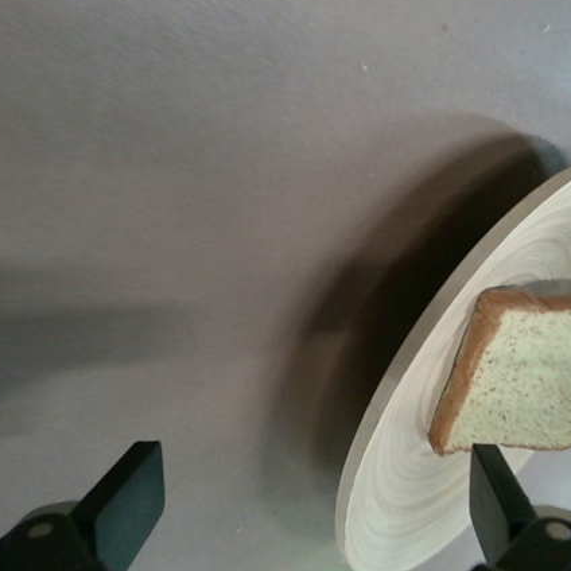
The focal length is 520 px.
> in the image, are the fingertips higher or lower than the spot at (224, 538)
higher
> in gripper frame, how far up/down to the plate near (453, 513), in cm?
down: 13.4cm
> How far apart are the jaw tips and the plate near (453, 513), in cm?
around 26.6cm
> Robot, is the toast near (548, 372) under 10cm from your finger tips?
nope
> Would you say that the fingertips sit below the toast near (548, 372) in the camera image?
yep
